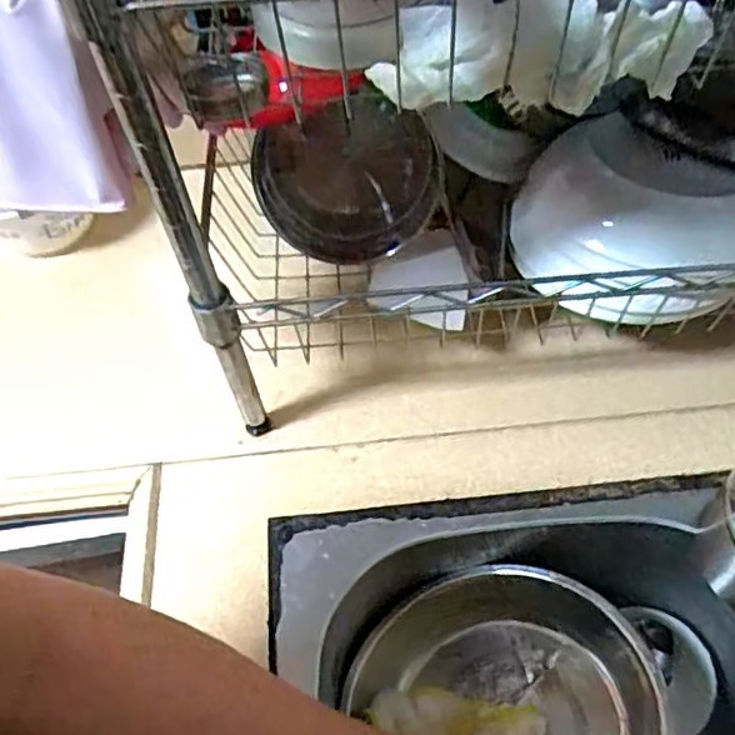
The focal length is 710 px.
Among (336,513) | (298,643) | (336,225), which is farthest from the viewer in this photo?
(336,225)

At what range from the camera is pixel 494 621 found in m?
0.542

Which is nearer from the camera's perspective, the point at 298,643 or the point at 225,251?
the point at 298,643

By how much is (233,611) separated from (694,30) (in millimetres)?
435

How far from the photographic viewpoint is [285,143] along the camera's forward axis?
1.735ft

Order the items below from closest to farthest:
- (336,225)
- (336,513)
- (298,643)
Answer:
(298,643), (336,513), (336,225)

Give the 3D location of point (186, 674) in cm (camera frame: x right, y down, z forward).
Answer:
(-8.3, 14.2, 31.5)

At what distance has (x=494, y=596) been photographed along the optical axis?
546 mm

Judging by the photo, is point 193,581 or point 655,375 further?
point 655,375

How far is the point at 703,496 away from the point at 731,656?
0.138m

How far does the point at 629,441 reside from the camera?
53.2 cm

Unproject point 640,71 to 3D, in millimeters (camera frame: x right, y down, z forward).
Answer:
(131, -138, 350)

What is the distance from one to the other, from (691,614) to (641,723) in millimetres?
114

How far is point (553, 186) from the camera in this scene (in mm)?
544

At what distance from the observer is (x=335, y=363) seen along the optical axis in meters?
0.602

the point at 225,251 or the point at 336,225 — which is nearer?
the point at 225,251

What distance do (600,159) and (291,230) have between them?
247 mm

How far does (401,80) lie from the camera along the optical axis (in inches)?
14.20

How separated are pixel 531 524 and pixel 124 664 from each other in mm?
310

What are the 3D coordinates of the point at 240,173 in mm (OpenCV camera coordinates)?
(-98, -148, 576)

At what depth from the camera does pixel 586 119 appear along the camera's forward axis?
0.583 metres

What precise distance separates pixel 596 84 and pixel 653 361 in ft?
0.956

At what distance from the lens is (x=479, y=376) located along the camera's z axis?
1.902 ft
